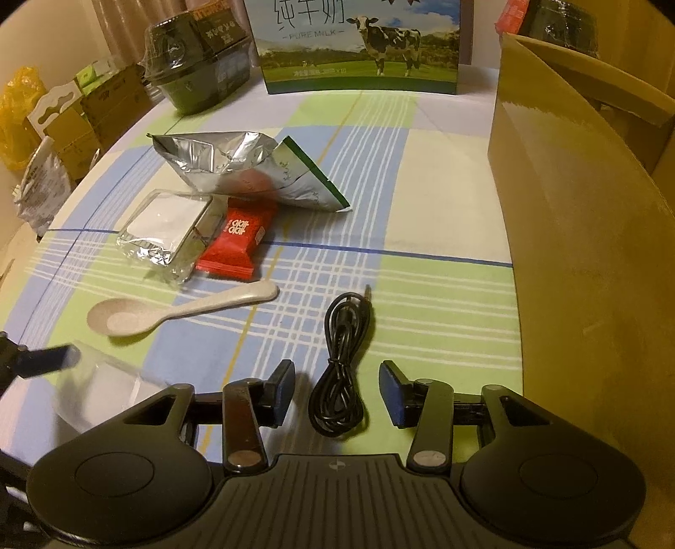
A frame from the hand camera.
**Question:** Are the camera and point x=325, y=322 less than 40 cm apart? True or false?
**Answer:** True.

**Question:** Assess if point x=488, y=225 is at a larger distance from the camera than point x=146, y=485. True or false?
**Answer:** True.

**Question:** What depth does the camera see point x=227, y=255 at in cm?
**Answer:** 22

**Question:** Tell me the distance from the camera to point x=126, y=134. Measure in cm.
**Answer:** 44

**Question:** camera to point x=601, y=222 distance pls
Measure in cm.
**Answer:** 8

**Question:** I'm wondering how far point x=146, y=485 is from point x=126, y=134. Measure in cm.
**Answer:** 63

**Question:** depth from camera for point x=432, y=79
Measure in cm.
**Answer:** 34

